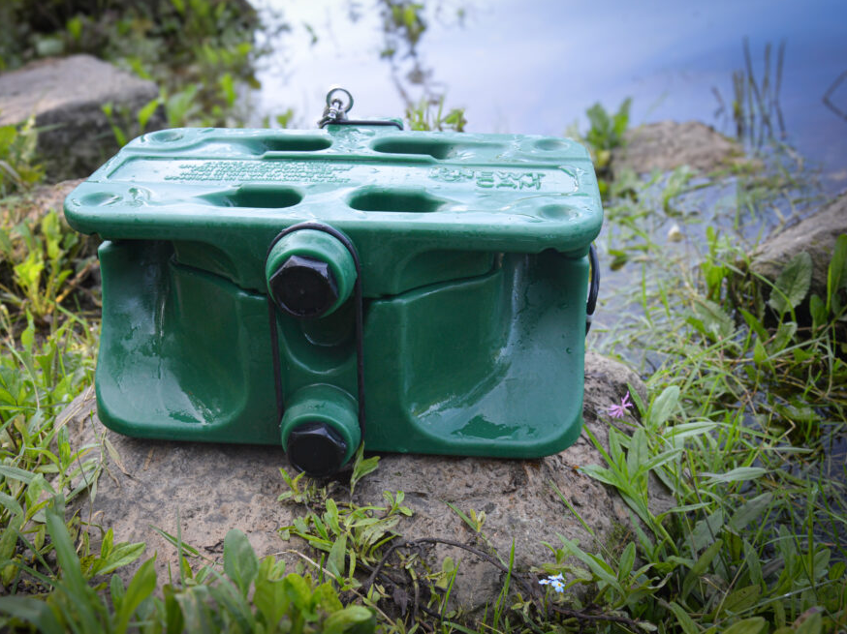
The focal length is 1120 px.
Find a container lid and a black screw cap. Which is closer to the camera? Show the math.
Container lid: at (346, 192), depth ≈ 76.2 cm
Black screw cap: at (304, 287), depth ≈ 68.3 cm
Comparison: 68.3 < 76.2
Closer: black screw cap
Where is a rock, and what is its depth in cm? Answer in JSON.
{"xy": [428, 487], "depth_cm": 77.8}
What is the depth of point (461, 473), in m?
0.788
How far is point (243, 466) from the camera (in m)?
0.799
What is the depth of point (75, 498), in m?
0.787
